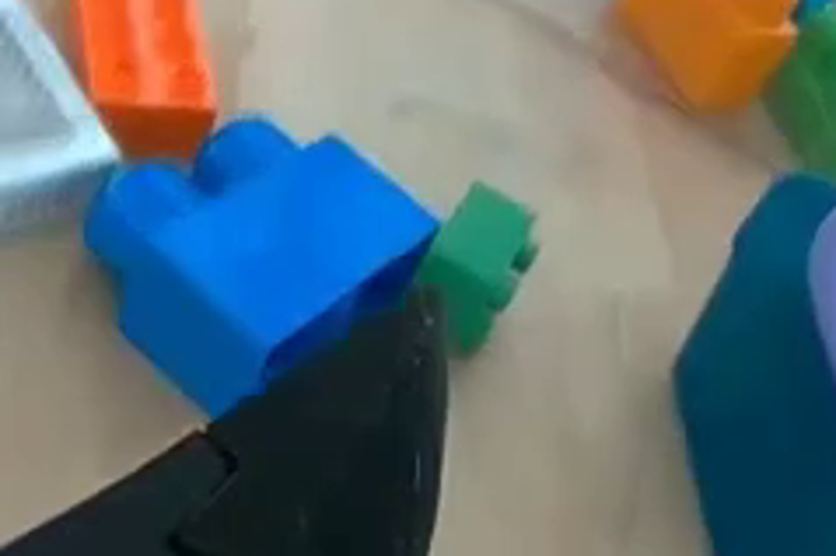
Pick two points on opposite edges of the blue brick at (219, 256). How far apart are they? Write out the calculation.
True span ≈ 6.9 cm
Opposite edges: (120, 329), (361, 155)
Span in the image = √((361 − 120)² + (329 − 155)²) = 297 px
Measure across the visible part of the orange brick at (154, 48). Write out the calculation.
True span ≈ 3.4 cm
Opposite edges: (73, 64), (204, 39)
Span in the image = √((204 − 73)² + (64 − 39)²) = 133 px
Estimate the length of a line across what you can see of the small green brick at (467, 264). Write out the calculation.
True span ≈ 2.3 cm
Opposite edges: (435, 246), (516, 293)
Span in the image = √((516 − 435)² + (293 − 246)²) = 94 px
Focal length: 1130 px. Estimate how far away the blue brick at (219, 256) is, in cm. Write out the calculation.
Depth = focal length × true span ÷ span in the image = 1130 × 6.9 ÷ 297 = 26.3 cm
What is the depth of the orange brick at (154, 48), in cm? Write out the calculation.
Depth = focal length × true span ÷ span in the image = 1130 × 3.4 ÷ 133 = 28.9 cm
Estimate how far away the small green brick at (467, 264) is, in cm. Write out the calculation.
Depth = focal length × true span ÷ span in the image = 1130 × 2.3 ÷ 94 = 27.6 cm
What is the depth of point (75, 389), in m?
0.241
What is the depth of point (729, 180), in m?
0.410
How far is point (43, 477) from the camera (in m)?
0.225
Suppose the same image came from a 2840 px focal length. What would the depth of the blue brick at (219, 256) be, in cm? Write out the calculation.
Depth = focal length × true span ÷ span in the image = 2840 × 6.9 ÷ 297 = 66.0 cm
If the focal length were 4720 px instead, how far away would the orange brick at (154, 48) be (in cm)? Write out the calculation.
Depth = focal length × true span ÷ span in the image = 4720 × 3.4 ÷ 133 = 120.7 cm
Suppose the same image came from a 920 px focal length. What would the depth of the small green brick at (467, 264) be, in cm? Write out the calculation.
Depth = focal length × true span ÷ span in the image = 920 × 2.3 ÷ 94 = 22.5 cm
